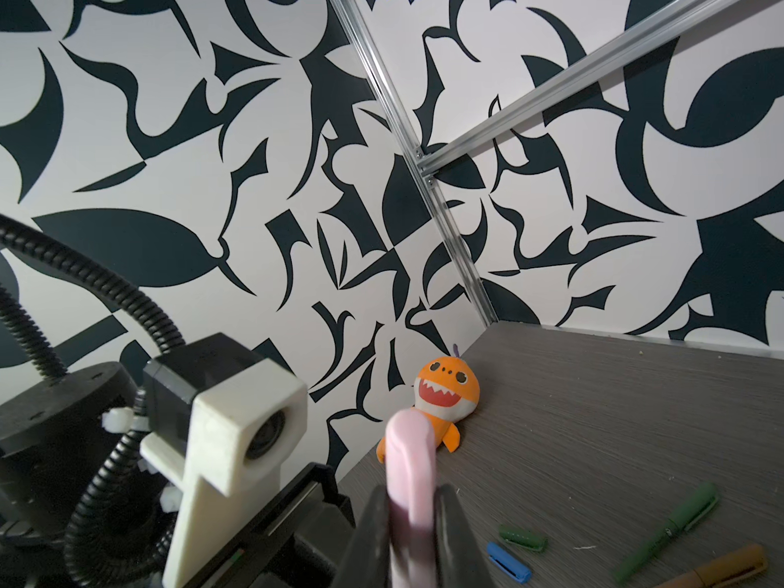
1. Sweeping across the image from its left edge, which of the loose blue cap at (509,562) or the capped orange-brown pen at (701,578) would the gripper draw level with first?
the loose blue cap
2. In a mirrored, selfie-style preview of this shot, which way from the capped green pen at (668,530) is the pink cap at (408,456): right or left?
right
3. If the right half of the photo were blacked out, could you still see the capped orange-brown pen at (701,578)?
no
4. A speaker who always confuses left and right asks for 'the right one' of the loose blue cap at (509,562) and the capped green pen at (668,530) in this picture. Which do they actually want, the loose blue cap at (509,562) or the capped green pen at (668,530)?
the loose blue cap
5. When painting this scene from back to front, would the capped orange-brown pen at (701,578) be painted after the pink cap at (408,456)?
no
